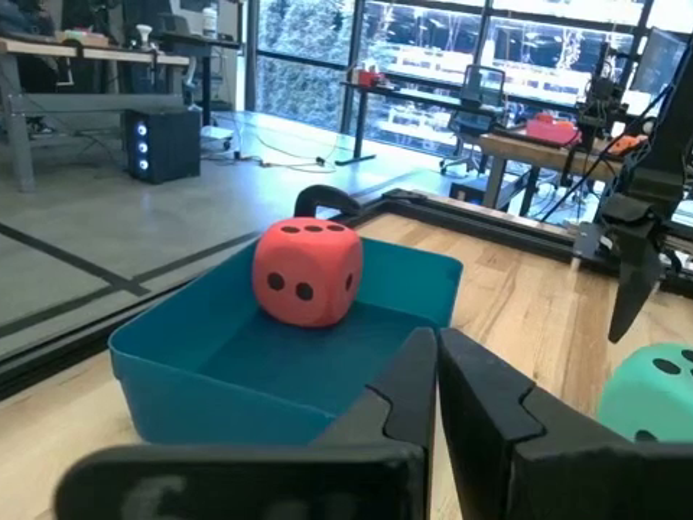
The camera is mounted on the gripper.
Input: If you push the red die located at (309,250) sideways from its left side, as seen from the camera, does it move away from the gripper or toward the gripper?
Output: toward the gripper
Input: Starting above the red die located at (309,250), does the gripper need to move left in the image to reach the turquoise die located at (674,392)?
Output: no
